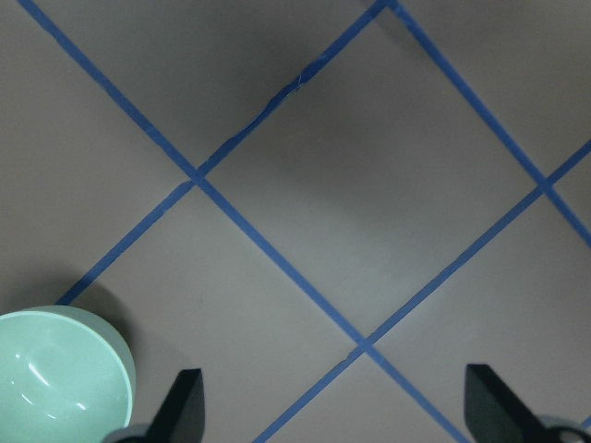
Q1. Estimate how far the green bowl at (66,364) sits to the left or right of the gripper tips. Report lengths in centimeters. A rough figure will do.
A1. 23 centimeters left

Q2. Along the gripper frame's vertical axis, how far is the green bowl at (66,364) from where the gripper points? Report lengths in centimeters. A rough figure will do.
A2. 10 centimeters down

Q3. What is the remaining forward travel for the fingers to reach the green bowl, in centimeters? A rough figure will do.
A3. roughly 23 centimeters

